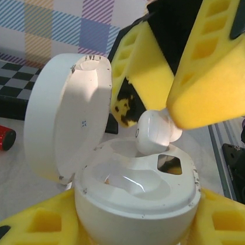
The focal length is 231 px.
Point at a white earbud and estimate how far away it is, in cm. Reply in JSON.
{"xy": [154, 131], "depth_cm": 8.7}
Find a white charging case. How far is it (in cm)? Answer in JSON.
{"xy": [140, 199], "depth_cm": 6.9}
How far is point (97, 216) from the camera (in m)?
0.07
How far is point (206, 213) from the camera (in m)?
0.07
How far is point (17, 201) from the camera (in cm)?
32.4
